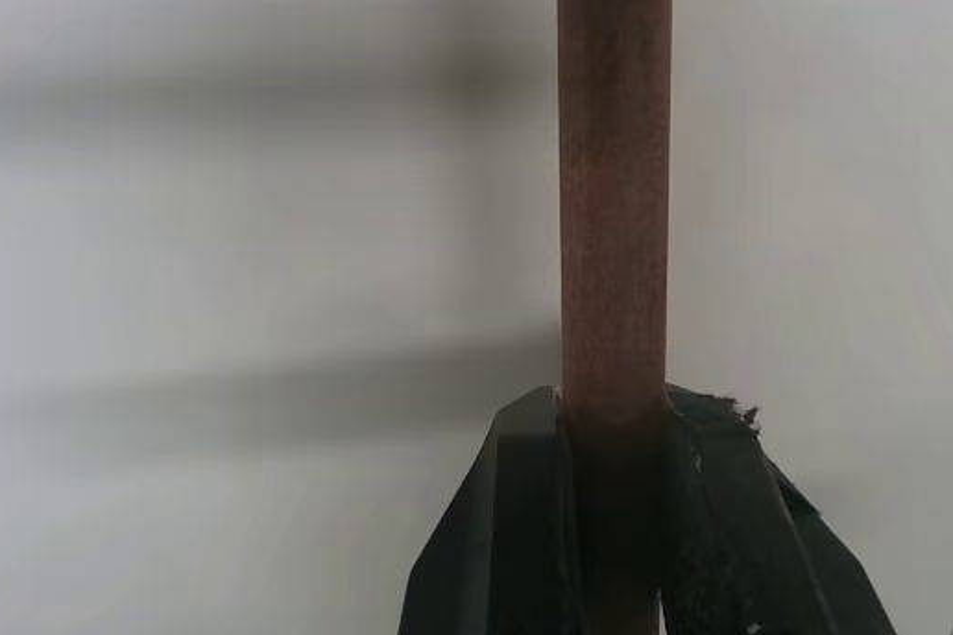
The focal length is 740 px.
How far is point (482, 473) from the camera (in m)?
0.077
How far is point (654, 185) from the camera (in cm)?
8.0
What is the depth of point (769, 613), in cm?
6.1
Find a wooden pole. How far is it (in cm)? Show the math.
Position in the image: (614, 172)
Edge pixels: (562, 339), (665, 339)
Apparent span = 665 - 562 = 103 px
Actual span: about 1.2 cm
Distance = focal length * actual span / apparent span = 740 * 1.2 / 103 = 8.6 cm
